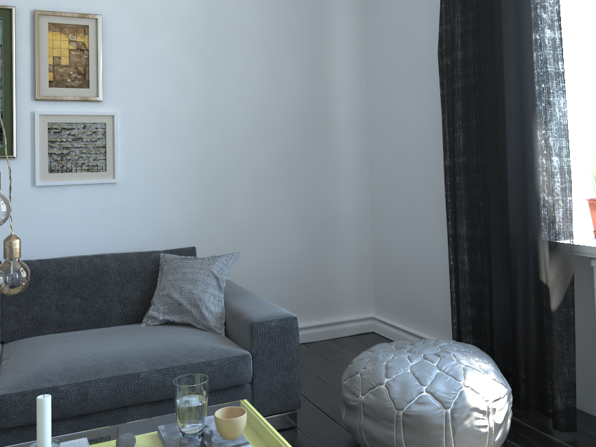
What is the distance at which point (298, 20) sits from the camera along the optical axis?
3.85 meters

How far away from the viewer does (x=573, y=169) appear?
2810 millimetres

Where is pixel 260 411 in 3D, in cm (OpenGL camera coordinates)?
(-15, -78, -267)

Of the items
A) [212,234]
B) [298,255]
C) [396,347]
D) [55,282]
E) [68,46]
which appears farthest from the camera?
[298,255]

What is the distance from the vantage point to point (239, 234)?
3.79 meters

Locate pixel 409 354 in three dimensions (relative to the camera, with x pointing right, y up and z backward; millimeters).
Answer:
(447, -515, -2496)

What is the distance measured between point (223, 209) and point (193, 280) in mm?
829

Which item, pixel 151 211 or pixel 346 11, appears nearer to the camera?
pixel 151 211

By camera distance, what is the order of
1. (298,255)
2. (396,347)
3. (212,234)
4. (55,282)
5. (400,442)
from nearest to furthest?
(400,442), (396,347), (55,282), (212,234), (298,255)

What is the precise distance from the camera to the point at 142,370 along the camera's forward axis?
8.03ft

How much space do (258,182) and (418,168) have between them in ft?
3.26

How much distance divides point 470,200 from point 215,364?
1430mm

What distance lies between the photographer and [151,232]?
3575 millimetres

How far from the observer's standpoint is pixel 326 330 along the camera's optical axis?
13.3 ft

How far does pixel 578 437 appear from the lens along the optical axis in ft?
8.42

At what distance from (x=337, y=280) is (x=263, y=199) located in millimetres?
757

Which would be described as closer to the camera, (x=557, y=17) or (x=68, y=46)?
(x=557, y=17)

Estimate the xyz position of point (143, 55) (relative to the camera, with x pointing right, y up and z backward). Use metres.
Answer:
(-0.91, 0.98, -3.47)

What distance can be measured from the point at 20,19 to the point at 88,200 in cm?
105

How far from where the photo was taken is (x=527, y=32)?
2.57 m

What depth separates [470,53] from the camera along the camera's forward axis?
2888mm

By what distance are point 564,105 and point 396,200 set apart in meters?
1.52

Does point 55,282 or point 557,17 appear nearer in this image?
point 557,17
